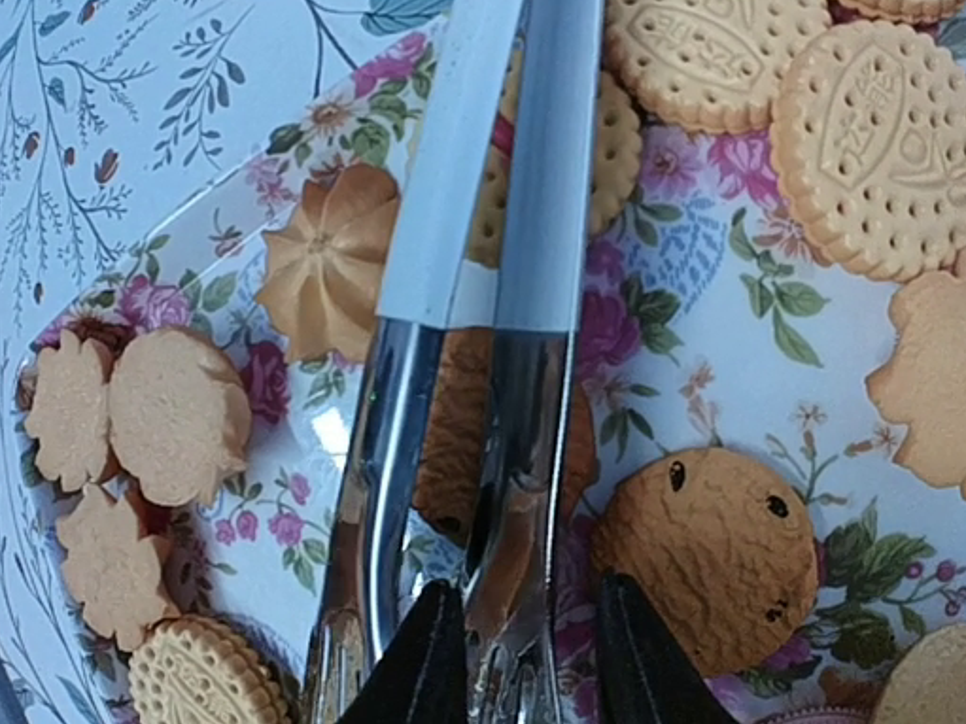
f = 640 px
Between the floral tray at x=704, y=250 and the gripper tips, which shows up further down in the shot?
The gripper tips
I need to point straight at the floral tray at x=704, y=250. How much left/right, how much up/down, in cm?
Right by 3.4 centimetres, then up by 4.1 centimetres
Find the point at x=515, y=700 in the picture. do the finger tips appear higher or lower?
Higher
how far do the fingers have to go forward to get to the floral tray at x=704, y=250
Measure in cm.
4.7 centimetres
